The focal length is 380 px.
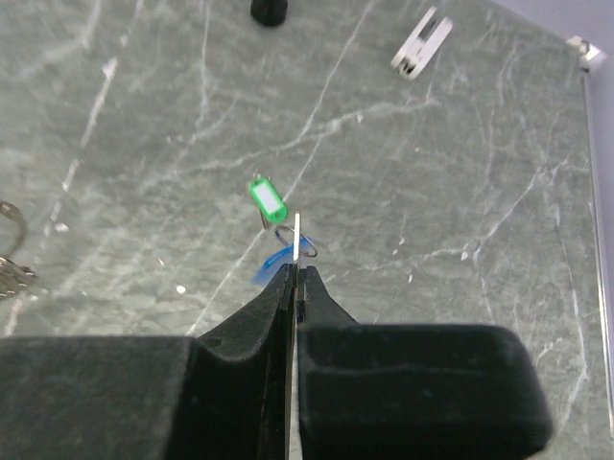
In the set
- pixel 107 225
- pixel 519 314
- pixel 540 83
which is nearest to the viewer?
pixel 107 225

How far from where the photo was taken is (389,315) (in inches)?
14.84

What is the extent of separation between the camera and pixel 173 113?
372 mm

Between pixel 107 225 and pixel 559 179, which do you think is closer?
pixel 107 225

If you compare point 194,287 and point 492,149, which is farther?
point 492,149

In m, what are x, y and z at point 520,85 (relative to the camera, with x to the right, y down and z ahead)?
(0.289, -0.198, 0.523)

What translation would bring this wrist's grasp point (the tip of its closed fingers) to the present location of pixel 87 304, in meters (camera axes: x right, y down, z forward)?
(-0.183, 0.047, 0.158)

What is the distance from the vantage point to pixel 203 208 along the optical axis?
0.355 metres

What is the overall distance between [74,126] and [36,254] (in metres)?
0.120

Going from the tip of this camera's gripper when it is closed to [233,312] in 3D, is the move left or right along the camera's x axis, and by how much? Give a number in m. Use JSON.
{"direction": "left", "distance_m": 0.069}

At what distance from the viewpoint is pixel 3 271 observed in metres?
0.297

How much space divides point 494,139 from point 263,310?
1.561ft

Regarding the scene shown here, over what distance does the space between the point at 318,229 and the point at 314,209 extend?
2.1 cm

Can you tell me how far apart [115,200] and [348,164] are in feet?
0.763

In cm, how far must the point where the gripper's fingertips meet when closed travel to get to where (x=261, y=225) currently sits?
22.3

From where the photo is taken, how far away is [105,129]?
349 mm

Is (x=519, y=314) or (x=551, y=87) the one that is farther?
(x=551, y=87)

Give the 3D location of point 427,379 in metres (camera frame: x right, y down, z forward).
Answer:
(0.010, 0.013, 0.032)

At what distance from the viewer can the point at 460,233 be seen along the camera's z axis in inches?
16.84

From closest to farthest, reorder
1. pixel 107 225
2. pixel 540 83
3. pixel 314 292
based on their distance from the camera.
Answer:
1. pixel 314 292
2. pixel 107 225
3. pixel 540 83

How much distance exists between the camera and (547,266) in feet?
1.476

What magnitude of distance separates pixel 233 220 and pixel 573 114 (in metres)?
0.508

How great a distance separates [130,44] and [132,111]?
0.252 ft

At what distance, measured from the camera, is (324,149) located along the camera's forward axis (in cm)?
40.8

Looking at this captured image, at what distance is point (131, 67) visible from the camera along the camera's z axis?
37.3 centimetres

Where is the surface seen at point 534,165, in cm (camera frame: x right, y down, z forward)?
(28.9, -8.1, 48.9)

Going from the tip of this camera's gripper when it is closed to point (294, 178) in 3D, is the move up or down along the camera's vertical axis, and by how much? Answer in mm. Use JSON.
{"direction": "up", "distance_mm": 67}
